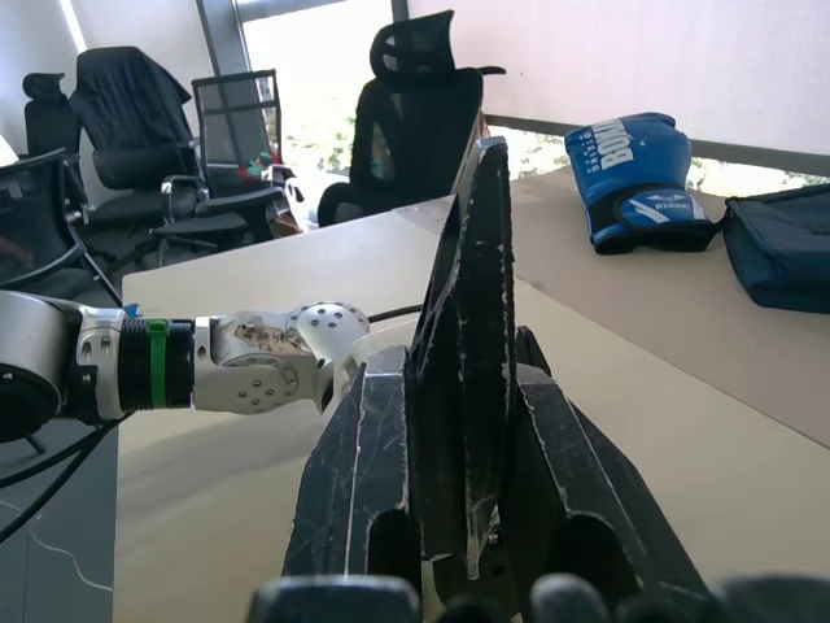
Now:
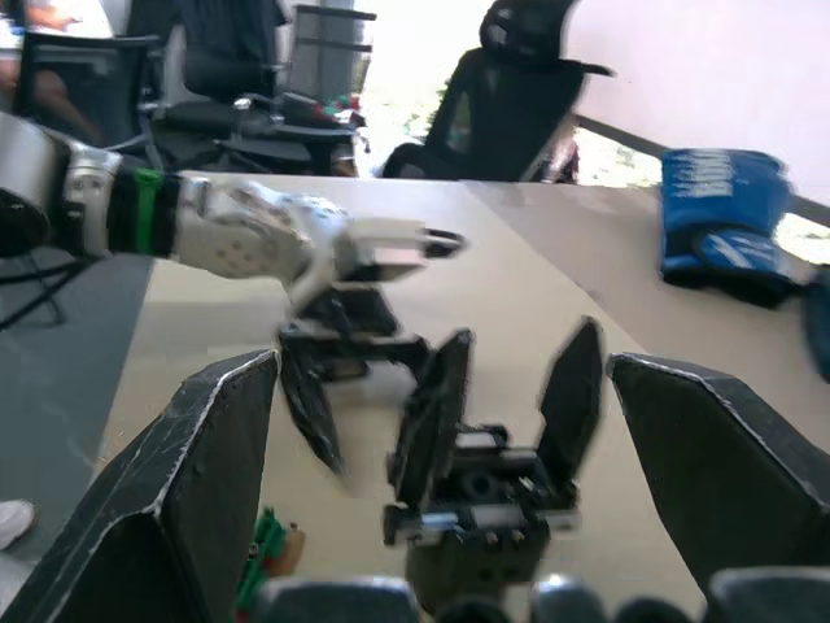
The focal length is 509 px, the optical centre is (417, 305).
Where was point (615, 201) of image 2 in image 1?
[538, 189]
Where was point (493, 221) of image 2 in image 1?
[431, 240]
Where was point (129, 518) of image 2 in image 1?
on the gripper
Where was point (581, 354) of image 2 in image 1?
hidden
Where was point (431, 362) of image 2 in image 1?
moved
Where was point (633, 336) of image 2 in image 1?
[587, 316]
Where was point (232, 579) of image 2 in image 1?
on the gripper
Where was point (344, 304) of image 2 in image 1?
moved
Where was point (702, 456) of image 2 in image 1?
on the gripper
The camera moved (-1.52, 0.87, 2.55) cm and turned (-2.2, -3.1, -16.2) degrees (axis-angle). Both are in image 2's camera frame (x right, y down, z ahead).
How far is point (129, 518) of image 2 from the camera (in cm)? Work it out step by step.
Same point in image 1: it moves with the camera, so can't triangulate
Depth by eye ~ 5.6 cm
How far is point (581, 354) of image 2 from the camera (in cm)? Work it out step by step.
Same point in image 1: hidden, so can't triangulate
Depth by eye ~ 16.8 cm
